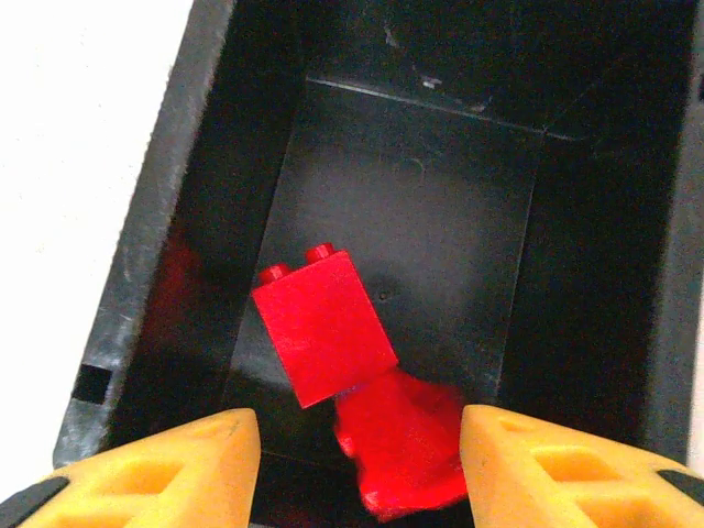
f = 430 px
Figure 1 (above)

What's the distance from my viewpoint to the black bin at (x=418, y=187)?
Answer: 6.6 inches
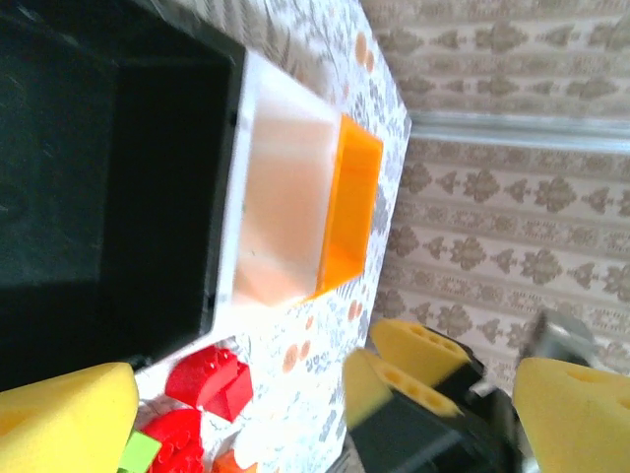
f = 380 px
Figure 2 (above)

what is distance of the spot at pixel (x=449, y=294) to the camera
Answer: 31.0 inches
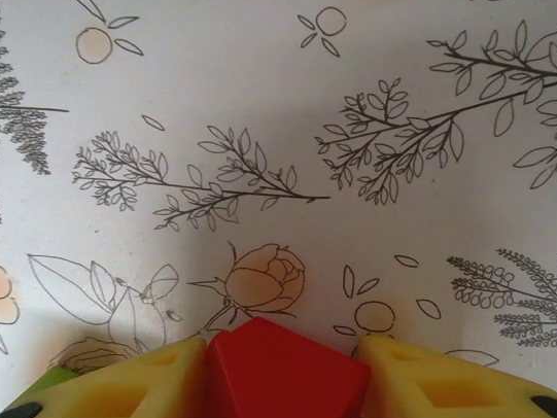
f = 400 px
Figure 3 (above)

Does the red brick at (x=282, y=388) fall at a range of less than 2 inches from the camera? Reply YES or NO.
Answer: NO
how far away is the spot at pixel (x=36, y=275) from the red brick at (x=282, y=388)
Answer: 2.8 inches
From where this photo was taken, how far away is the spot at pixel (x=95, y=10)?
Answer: 3.4 inches
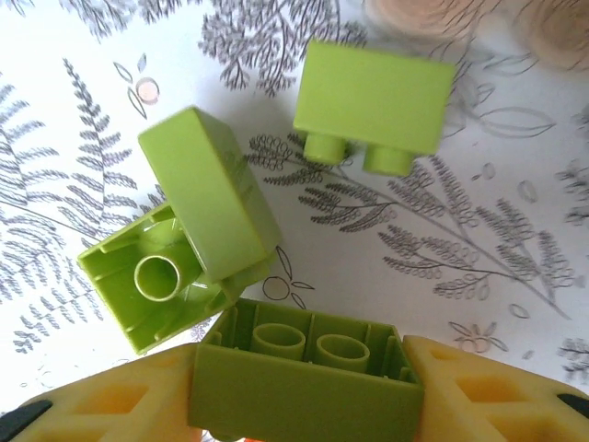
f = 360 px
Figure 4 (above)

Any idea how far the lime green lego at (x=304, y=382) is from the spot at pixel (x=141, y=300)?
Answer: 2.4 inches
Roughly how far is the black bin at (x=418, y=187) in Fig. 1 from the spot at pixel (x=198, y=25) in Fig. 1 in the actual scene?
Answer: 3.9 inches
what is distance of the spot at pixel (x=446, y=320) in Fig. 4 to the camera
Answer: 4.4 inches
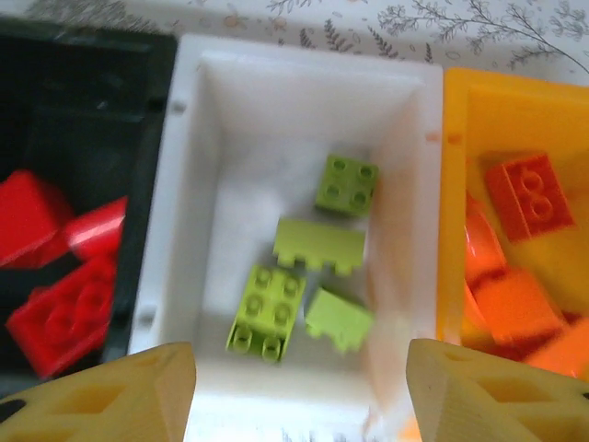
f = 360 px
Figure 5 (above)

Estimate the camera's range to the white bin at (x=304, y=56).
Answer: 6.3 inches
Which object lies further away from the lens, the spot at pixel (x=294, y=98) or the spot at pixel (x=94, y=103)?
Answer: the spot at pixel (x=94, y=103)
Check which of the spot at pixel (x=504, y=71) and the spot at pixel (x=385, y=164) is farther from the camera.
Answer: the spot at pixel (x=504, y=71)
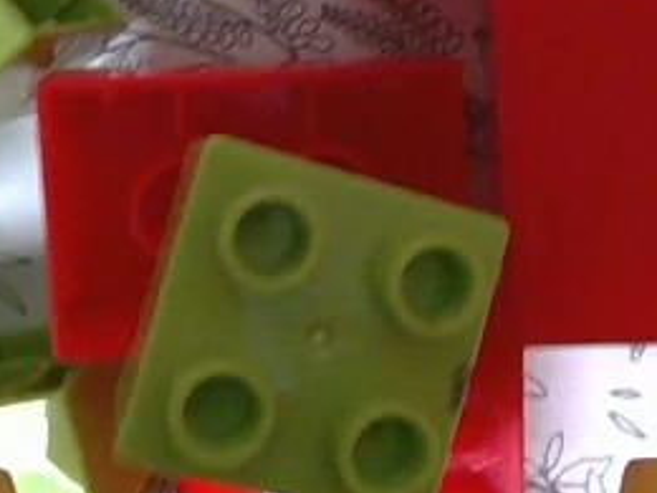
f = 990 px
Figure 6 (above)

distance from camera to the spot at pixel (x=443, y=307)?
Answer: 3.8 inches
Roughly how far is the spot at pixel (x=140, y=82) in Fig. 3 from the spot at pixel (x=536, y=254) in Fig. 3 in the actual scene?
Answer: 3.6 inches
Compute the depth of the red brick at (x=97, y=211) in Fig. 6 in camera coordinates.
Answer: 4.4 inches
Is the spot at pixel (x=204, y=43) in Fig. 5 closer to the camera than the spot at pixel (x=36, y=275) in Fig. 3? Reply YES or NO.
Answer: NO
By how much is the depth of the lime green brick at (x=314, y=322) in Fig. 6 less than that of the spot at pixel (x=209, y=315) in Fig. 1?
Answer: 1.2 inches
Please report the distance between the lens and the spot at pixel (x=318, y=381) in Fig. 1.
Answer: 4.7 inches
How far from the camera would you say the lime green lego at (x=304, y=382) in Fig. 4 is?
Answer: 2.7 inches
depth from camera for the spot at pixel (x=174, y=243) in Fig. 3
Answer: 3.7 inches
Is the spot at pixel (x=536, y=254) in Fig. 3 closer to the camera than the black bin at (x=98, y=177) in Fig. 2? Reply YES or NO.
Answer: YES
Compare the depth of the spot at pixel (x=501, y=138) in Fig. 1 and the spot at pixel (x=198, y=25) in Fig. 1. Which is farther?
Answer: the spot at pixel (x=501, y=138) in Fig. 1
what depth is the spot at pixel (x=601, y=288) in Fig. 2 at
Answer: 27.0 inches
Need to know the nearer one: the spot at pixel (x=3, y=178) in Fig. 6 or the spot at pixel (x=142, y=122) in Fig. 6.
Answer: the spot at pixel (x=142, y=122) in Fig. 6
